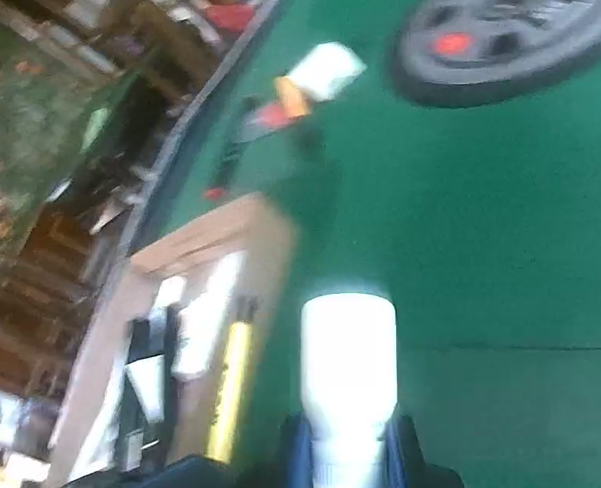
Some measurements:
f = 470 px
<question>How far away from the viewer does the spot at pixel column 279, row 93 sit? (Unit: centimetres)</question>
<answer>50</answer>
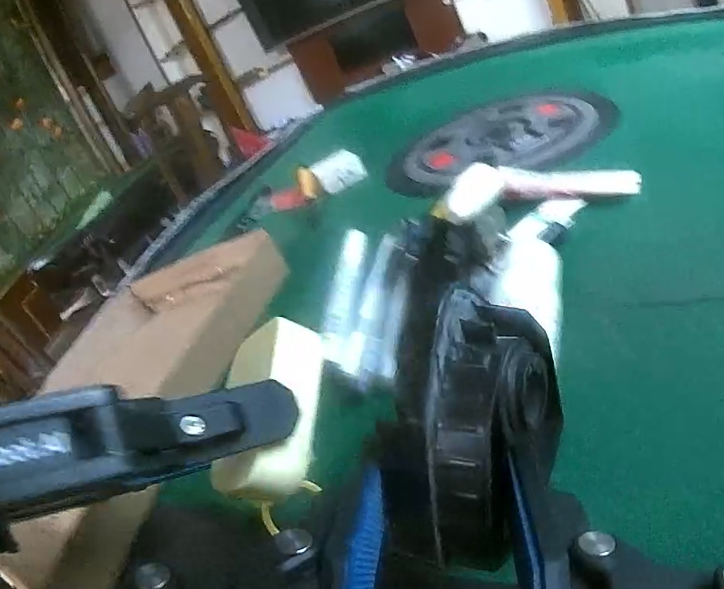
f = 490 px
<question>How far away from the viewer does the spot at pixel column 61, row 448 sit? (Unit: centimetres)</question>
<answer>7</answer>
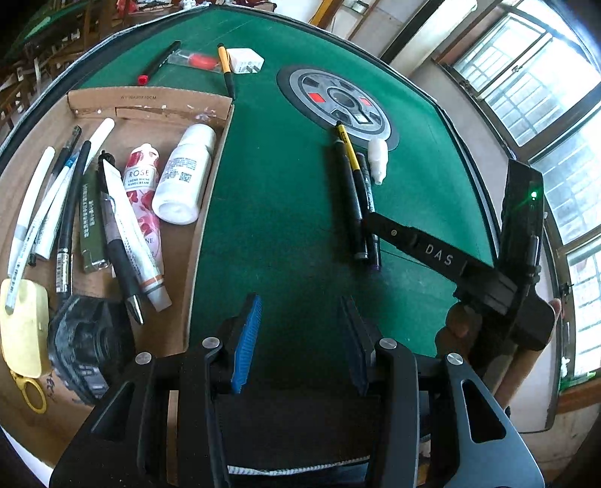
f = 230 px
<question>How far away from the viewer does the spot at pixel column 249, row 394 sit? (Unit: centimetres)</question>
<answer>13</answer>
